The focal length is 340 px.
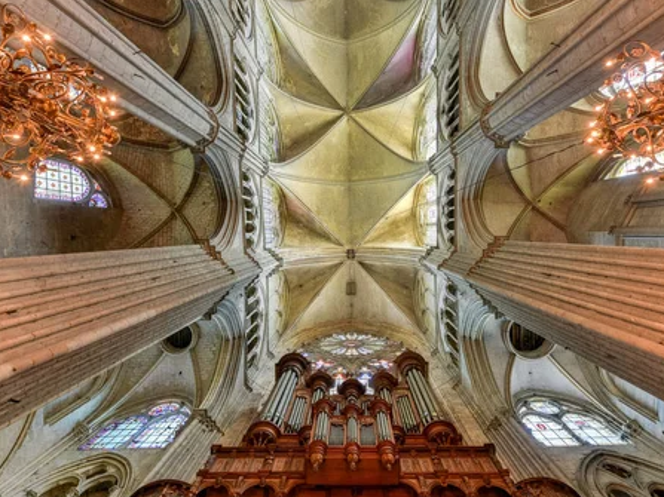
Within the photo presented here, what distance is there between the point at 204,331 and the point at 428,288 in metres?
8.39

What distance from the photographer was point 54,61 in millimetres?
4050

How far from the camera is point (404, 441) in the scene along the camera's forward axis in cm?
683

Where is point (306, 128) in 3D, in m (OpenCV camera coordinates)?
(-1.08, -5.44, 14.99)

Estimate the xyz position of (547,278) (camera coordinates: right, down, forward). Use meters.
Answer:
(3.71, 0.50, 5.63)

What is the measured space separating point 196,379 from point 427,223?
10.7 meters

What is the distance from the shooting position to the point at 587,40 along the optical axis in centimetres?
457

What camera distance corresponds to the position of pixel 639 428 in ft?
28.4

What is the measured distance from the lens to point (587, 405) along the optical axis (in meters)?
10.1

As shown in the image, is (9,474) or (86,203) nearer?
(9,474)

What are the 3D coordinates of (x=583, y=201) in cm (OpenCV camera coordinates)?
(782, -149, 1006)

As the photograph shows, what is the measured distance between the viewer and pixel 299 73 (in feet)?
46.8

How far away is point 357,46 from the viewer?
551 inches

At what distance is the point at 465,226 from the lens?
974cm

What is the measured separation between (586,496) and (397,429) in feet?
14.9

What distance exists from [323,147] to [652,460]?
14.4 metres

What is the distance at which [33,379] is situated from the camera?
3896mm

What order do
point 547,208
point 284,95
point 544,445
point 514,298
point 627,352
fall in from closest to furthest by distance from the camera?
point 627,352, point 514,298, point 544,445, point 547,208, point 284,95

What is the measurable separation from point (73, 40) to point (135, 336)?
424 centimetres

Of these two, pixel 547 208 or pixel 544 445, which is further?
pixel 547 208

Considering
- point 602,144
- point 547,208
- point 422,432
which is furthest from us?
point 547,208

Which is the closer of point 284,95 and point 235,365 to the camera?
point 235,365

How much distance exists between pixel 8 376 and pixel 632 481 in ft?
37.8
